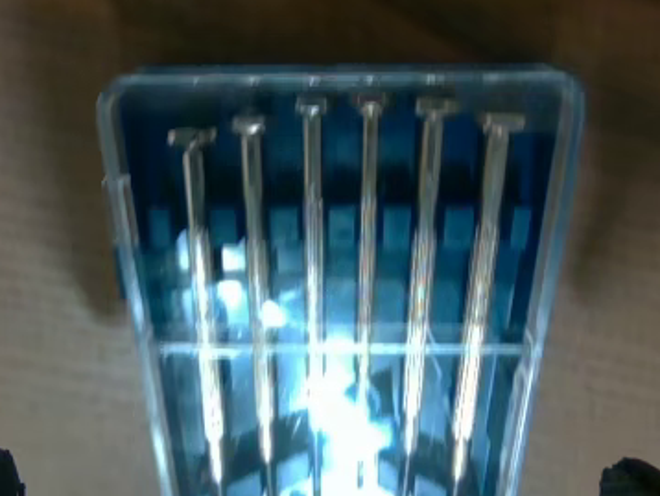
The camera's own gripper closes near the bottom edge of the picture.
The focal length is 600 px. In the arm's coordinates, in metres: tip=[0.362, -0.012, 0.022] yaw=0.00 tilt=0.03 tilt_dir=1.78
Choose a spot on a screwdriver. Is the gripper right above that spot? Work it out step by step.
Screwdriver: pixel (502, 122)
Where the gripper would land: (308, 397)
Gap right in the picture ~ 0.029 m
Gap up in the picture ~ 0.054 m
Picture right, in the arm's axes = (cos(yaw), sin(yaw)) = (cos(0.00), sin(0.00)) = (1.000, 0.000)
Picture up, in the arm's axes = (-sin(yaw), cos(yaw)) = (0.000, 1.000)
Move = gap right * picture right + gap up * picture up = 0.029 * (1.000, 0.000) + 0.054 * (0.000, 1.000) = (0.029, 0.054) m
New position = tip + move = (0.362, -0.012) + (0.029, 0.054) = (0.391, 0.042) m
Length of the move = sqrt(0.029**2 + 0.054**2) = 0.061 m
Lined up (within 0.02 m)? 0.061 >= 0.02, so no
